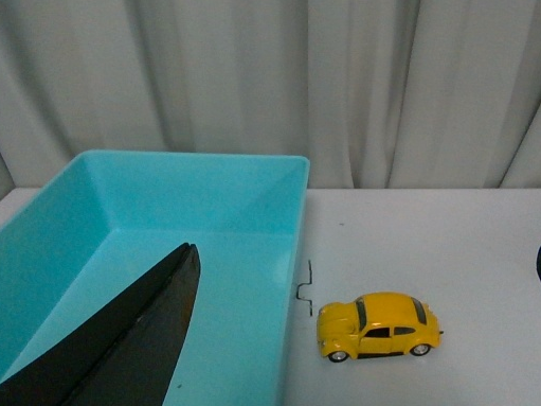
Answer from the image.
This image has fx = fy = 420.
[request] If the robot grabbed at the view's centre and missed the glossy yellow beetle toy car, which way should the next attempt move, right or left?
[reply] Right.
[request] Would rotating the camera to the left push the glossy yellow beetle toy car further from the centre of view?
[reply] Yes.
